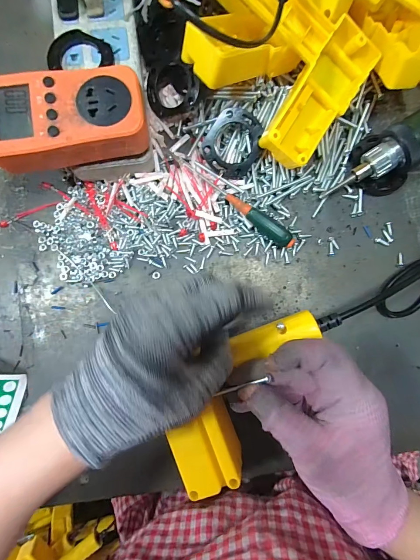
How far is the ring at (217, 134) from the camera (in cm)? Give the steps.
Edges: (252, 113), (214, 170)
Actual size across the view ≈ 6.4 cm
Apparent size = √((252 − 214)² + (170 − 113)²) = 69 px
Focal length ≈ 290 px
Distance from the camera = focal length × actual size ÷ apparent size = 290 × 6.4 ÷ 69 = 26.9 cm
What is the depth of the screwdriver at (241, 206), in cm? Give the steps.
Edges: (172, 153), (293, 245)
Actual size across the view ≈ 14.5 cm
Apparent size = √((293 − 172)² + (245 − 153)²) = 152 px
Distance from the camera = focal length × actual size ÷ apparent size = 290 × 14.5 ÷ 152 = 27.7 cm
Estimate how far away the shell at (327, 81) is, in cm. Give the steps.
Edges: (359, 29), (274, 158)
Actual size across the view ≈ 14.0 cm
Apparent size = √((359 − 274)² + (158 − 29)²) = 154 px
Distance from the camera = focal length × actual size ÷ apparent size = 290 × 14.0 ÷ 154 = 26.4 cm
